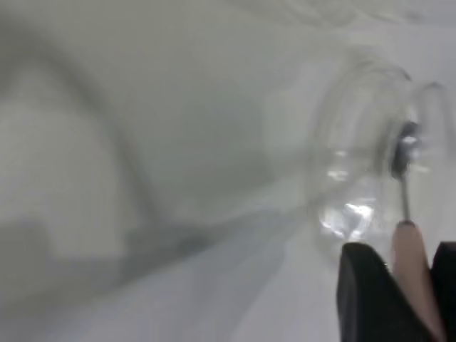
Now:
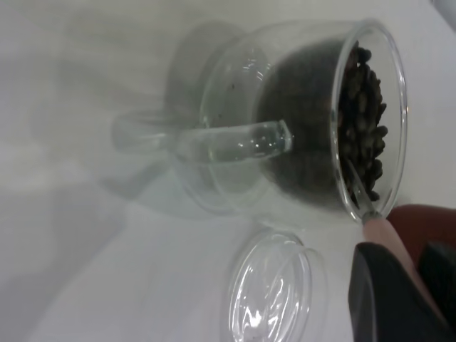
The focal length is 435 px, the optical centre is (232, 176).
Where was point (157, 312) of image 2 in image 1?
[228, 163]
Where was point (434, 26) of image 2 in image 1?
out of view
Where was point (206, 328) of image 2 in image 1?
[297, 194]
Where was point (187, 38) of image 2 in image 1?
out of view
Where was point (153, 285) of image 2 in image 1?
[219, 122]
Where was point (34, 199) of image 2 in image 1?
out of view
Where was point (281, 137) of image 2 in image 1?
out of view
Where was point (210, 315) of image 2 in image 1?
[301, 175]
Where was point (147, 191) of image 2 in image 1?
out of view
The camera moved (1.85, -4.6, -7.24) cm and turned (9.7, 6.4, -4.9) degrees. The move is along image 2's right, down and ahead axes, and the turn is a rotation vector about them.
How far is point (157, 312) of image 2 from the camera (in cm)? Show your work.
Same point in image 1: (228, 163)
Lens distortion: small
With the camera's turn undone = (228, 163) rotated by (-9.7, -6.4, 4.9) degrees = (177, 235)
Disparity in y = 235 - 312 = -77 px
Pixels from centre = 235 - 176 = 59 px
Depth = (focal length * move down - pixels from centre * move ahead) / disparity = (435 * (-4.6) - 59 * (-7.24)) / (-77) = (-2001 - (-427.16)) / (-77) = -1573.84 / (-77) = 20.4 cm
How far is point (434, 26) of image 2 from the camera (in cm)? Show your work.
Same point in image 1: out of view, so can't triangulate
Depth ≈ 55.7 cm
